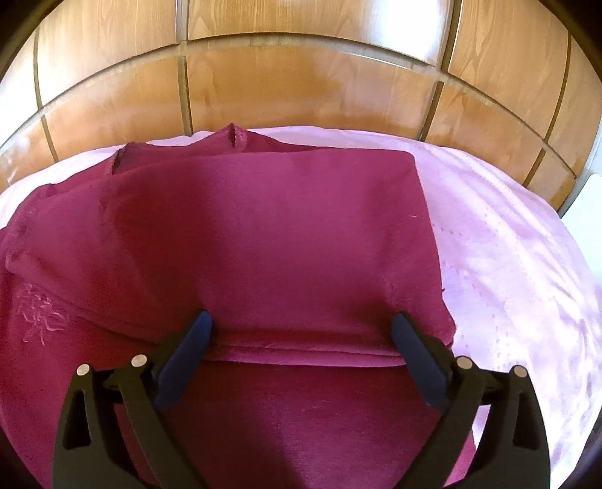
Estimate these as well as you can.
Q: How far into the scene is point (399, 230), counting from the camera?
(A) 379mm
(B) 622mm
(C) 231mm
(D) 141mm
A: D
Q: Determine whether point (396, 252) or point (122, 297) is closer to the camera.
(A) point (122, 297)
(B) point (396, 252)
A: A
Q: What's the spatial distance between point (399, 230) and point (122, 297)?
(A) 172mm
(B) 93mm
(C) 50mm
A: A
